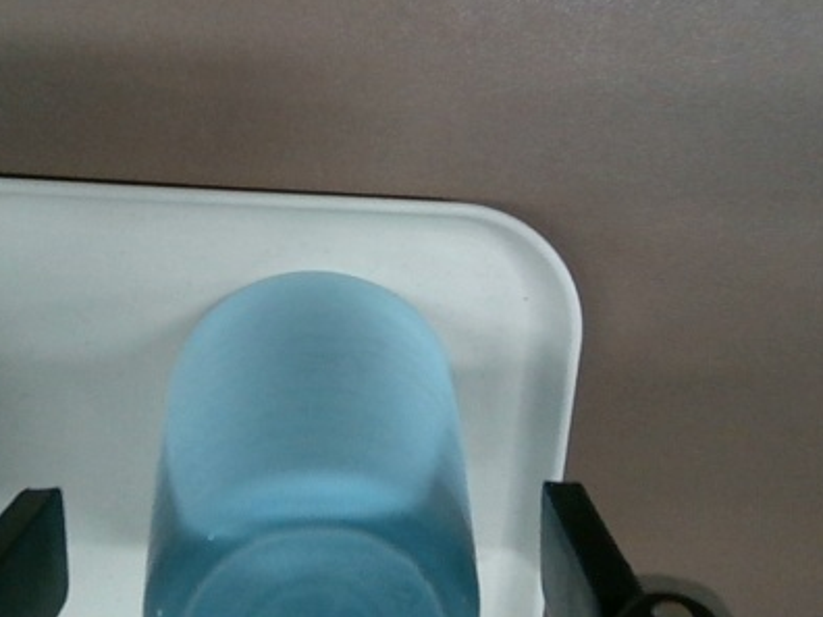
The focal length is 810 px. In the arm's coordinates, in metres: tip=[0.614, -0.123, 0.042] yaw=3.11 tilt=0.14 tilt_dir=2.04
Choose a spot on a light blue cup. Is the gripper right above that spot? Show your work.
Light blue cup: pixel (312, 551)
Where the gripper would land: (307, 500)
Error right in the image ≈ 0.000 m
Error up in the image ≈ 0.016 m (measured parallel to the ground, though from here the point appears below the landing spot)
Image right, in the arm's axes = (cos(yaw), sin(yaw)) = (cos(3.11), sin(3.11)) = (-1.000, 0.032)
Image up, in the arm's axes = (-sin(yaw), cos(yaw)) = (-0.032, -1.000)
Move = error right × image right + error up × image up = 0.000 × (-1.000, 0.032) + 0.016 × (-0.032, -1.000) = (-0.001, -0.016) m
Target = tip + move = (0.614, -0.123) + (-0.001, -0.016) = (0.613, -0.139) m
Length of the move = √((-0.001)² + (-0.016)²) = 0.016 m
Lined up (within 0.02 m)? 0.016 < 0.02, so yes
